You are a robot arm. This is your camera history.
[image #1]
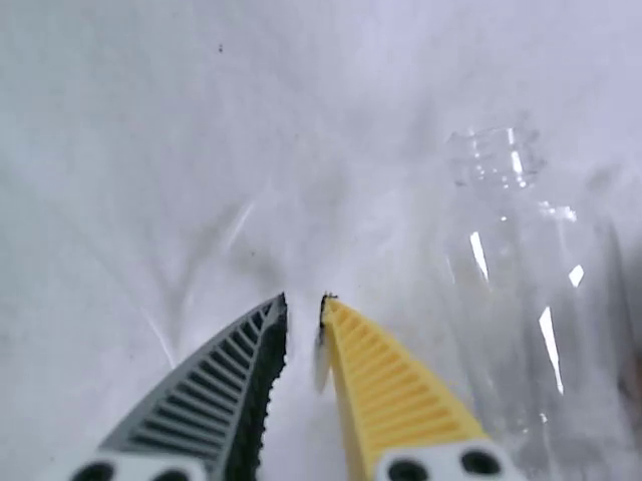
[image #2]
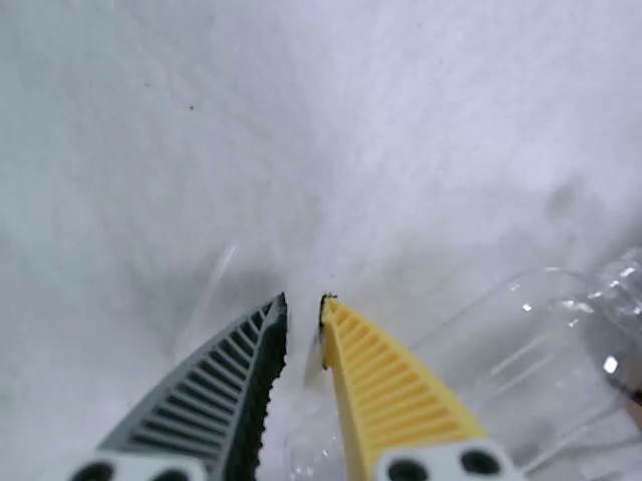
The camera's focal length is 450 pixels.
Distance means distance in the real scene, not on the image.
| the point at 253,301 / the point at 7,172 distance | 7.4 centimeters |
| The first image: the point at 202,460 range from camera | 7.4 centimeters |
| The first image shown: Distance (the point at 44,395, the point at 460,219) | 13.3 centimeters |
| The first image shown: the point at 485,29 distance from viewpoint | 11.9 centimeters |
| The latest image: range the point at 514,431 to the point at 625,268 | 6.3 centimeters |
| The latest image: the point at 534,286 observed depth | 14.0 centimeters |
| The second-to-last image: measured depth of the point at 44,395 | 13.5 centimeters |
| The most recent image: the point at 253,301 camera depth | 13.4 centimeters |
